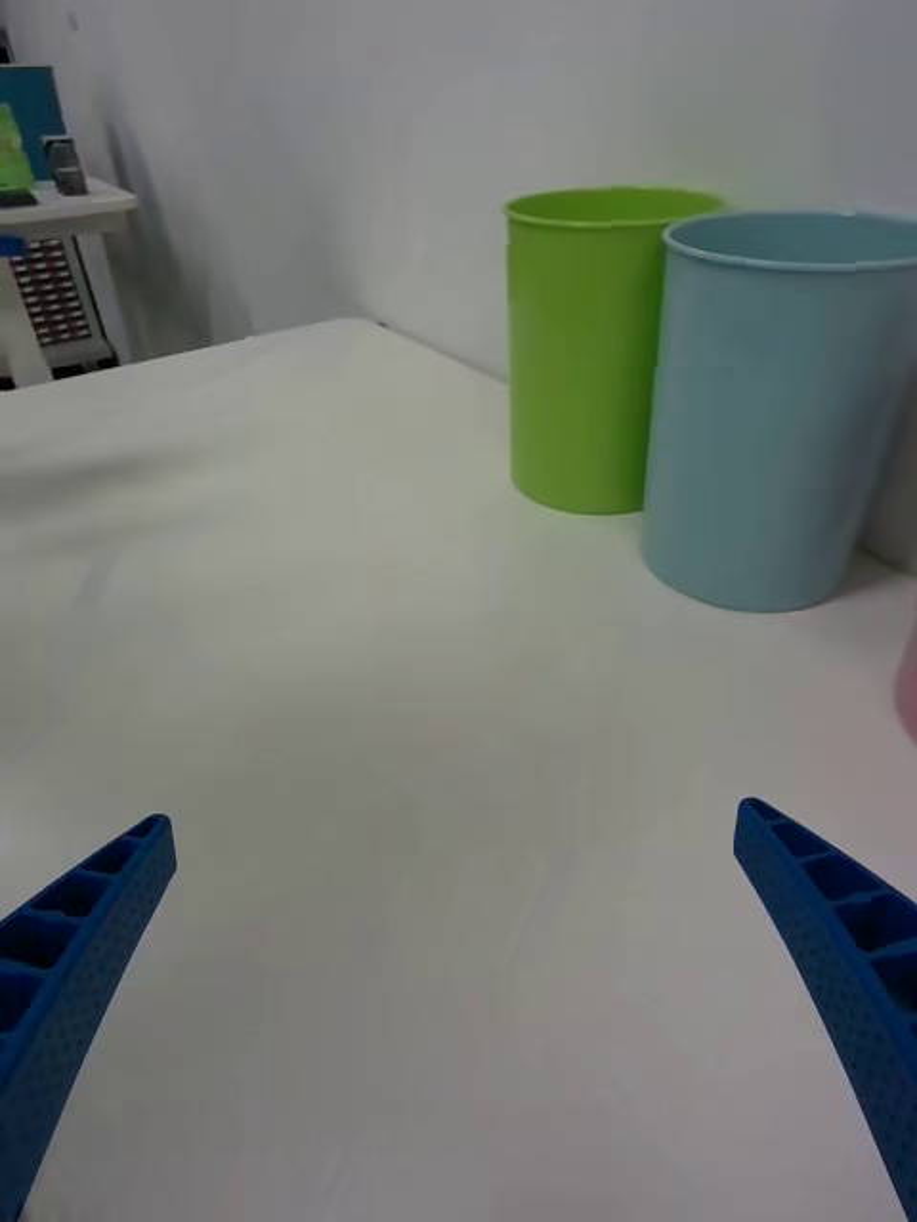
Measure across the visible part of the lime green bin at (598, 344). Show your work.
Physical size ≈ 26.0 cm
Edges: (615, 188), (615, 512)
Size in the image = 512 − 188 = 324 px
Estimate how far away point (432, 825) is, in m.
0.376
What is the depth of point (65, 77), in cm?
201.3
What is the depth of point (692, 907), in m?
0.334
